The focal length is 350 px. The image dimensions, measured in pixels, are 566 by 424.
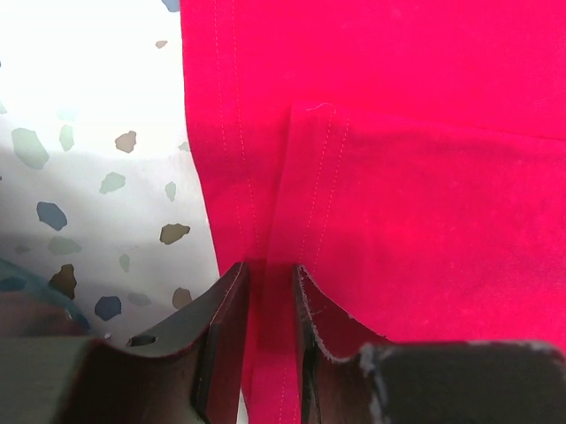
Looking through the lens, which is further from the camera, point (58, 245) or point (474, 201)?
point (58, 245)

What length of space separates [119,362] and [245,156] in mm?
114

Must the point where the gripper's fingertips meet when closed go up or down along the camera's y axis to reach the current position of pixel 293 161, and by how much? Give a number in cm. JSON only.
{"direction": "up", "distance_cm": 4.6}

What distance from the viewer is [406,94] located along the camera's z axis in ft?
0.43

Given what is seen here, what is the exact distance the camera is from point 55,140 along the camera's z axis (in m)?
0.15

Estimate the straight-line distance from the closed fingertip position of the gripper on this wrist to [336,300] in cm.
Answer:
3.3

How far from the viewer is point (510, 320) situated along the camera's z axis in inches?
5.76

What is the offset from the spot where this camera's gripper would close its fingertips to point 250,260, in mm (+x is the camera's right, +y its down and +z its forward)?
(-9, -4, 5)

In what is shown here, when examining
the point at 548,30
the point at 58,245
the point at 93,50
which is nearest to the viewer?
the point at 548,30

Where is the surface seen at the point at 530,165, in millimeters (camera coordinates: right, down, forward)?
(95, -19, 133)

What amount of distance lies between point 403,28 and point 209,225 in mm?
111

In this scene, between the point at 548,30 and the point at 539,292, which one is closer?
the point at 548,30

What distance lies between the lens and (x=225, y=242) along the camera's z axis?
153mm

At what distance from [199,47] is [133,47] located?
28 millimetres

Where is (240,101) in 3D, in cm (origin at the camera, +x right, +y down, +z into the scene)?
(-1.9, -4.6, 13.9)

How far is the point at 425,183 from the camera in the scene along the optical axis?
13.9 cm

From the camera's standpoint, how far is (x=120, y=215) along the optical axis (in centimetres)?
15.6

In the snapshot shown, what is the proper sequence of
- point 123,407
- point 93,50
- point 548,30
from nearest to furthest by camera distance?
point 123,407
point 548,30
point 93,50

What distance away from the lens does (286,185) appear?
0.14m

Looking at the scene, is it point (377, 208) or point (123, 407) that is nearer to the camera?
point (123, 407)

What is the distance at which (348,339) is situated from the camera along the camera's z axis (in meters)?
0.07

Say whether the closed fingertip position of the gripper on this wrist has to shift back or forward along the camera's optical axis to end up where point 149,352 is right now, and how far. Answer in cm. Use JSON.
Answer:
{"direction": "back", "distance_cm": 8.8}

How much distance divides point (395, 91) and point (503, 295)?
0.317 ft

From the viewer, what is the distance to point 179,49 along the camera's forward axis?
0.453 feet

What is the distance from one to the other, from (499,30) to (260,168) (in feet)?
0.33

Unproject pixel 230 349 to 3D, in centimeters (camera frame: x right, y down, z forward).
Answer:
(-1.5, 3.5, 9.0)

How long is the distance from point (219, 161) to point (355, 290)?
8.1 cm
